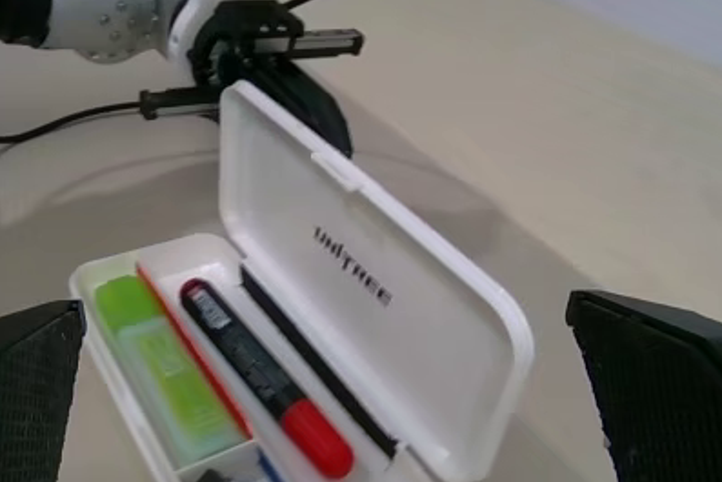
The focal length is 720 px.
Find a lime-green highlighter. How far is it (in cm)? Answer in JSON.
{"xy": [191, 413], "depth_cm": 28.1}
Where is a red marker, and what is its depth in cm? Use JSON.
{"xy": [304, 422], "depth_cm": 28.0}
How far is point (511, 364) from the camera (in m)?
0.224
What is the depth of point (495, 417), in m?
0.240
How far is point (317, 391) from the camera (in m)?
0.307
